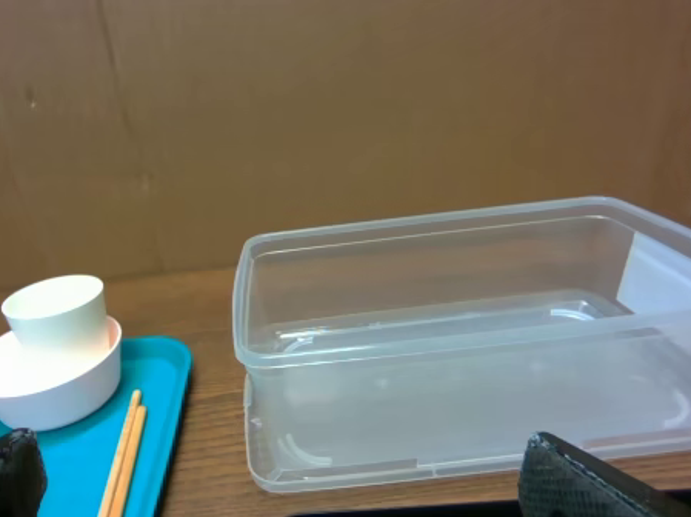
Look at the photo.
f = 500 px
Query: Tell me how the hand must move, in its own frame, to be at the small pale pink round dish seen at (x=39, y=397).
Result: 17.4 centimeters left, 15.8 centimeters down, 21.5 centimeters forward
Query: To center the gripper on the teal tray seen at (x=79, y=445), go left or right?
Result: left
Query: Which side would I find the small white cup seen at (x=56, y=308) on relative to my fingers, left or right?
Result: left
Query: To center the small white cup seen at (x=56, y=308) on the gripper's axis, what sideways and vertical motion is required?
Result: 18.2 centimeters left, 12.1 centimeters down
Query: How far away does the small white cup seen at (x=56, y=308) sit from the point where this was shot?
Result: 40.2 centimeters
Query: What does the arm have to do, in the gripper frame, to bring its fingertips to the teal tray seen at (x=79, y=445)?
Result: 15.0 centimeters left, 19.8 centimeters down, 21.0 centimeters forward
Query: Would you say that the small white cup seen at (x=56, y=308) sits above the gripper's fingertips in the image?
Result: yes
